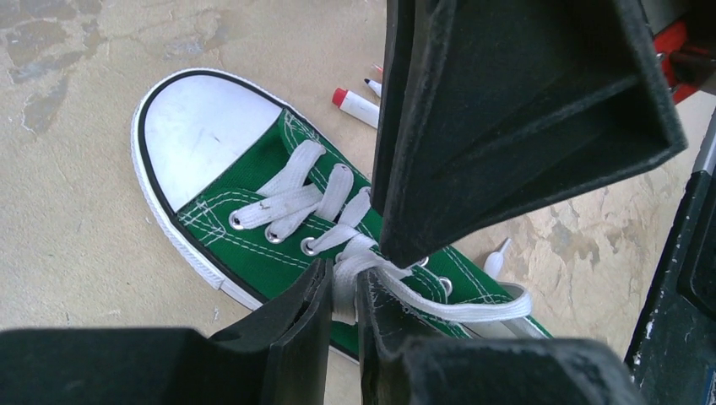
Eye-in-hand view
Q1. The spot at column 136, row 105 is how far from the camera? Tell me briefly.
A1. 19.5 centimeters or so.

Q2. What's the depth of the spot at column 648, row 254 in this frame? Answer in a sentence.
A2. It's about 28.7 centimeters away.

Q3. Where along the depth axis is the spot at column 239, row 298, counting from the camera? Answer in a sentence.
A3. It's about 17.0 centimeters away.

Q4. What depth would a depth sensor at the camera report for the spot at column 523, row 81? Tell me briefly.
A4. Estimated at 8.2 centimeters.

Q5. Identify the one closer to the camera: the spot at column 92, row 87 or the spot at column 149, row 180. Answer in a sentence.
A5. The spot at column 149, row 180 sits closer.

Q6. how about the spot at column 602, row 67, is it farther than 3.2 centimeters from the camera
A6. Yes

